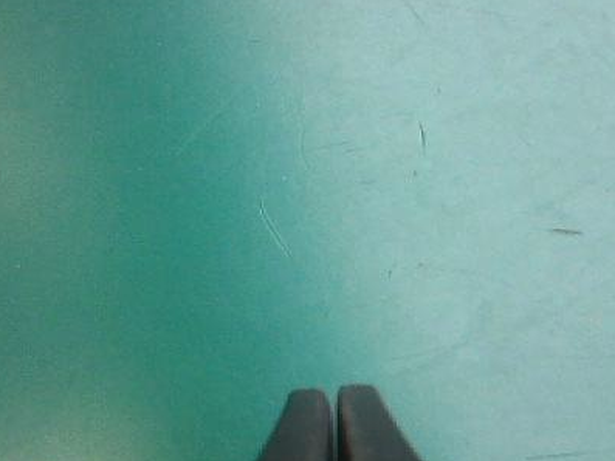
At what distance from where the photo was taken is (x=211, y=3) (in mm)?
256

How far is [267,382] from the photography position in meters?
0.223

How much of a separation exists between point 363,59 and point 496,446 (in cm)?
12.6

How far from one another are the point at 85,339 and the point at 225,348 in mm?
42

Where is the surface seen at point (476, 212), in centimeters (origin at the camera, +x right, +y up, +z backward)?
(5.2, 0.5, -23.3)

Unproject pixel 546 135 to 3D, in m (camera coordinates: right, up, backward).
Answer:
(0.074, 0.030, -0.238)

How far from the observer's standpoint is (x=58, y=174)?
24.3cm

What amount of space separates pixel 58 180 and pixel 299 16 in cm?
9.4

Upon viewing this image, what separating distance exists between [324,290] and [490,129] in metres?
0.073

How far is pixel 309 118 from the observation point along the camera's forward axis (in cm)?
24.4

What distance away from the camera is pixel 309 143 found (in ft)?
0.793

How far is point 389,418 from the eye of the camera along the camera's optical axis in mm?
104

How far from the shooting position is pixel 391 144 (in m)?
0.240

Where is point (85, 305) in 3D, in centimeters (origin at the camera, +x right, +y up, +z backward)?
(-6.6, -2.3, -23.2)

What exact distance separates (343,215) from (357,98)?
39 mm

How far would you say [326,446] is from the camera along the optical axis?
9.6cm

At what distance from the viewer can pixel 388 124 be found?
24.2cm

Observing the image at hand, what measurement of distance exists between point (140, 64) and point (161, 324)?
8.6cm
